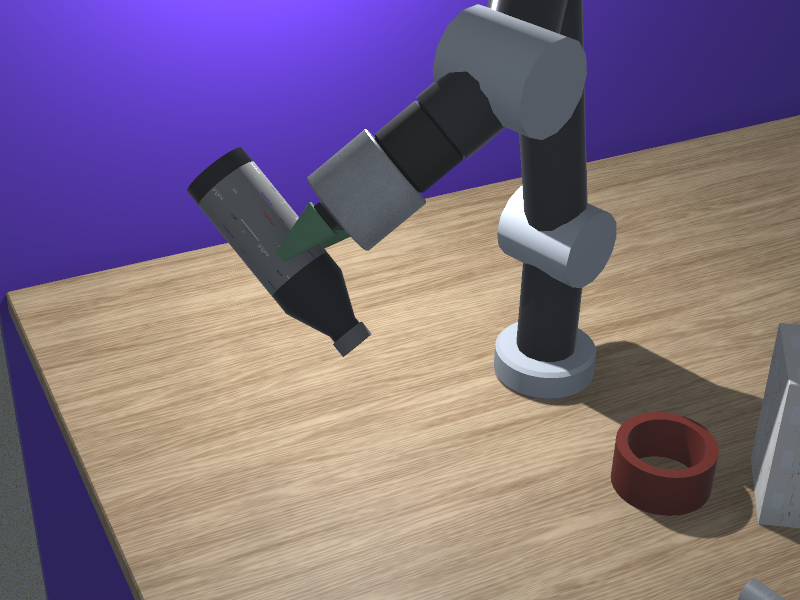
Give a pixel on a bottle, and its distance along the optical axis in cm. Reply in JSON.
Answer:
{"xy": [259, 241], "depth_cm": 109.6}

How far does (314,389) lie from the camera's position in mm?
1483

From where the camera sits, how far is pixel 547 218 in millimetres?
1371

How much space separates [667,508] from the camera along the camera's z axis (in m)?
1.325

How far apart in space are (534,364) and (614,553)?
25.4 centimetres

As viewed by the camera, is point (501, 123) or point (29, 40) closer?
point (501, 123)

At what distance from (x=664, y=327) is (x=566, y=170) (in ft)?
1.105

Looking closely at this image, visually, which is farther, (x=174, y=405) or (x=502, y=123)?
(x=174, y=405)

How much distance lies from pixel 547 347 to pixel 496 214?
1.221 ft

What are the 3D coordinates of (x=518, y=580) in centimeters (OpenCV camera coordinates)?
(10.7, 25.3, 125.5)

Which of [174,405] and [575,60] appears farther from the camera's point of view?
[174,405]

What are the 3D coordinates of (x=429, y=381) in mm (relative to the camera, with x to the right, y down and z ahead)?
(32, 88, 1499)

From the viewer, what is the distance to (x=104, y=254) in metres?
1.656

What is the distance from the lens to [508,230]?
141.1 centimetres

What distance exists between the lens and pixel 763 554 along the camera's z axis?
1.290 meters

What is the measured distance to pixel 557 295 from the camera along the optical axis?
1426mm

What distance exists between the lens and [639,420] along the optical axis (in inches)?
54.08

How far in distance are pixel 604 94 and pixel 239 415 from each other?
73.2cm
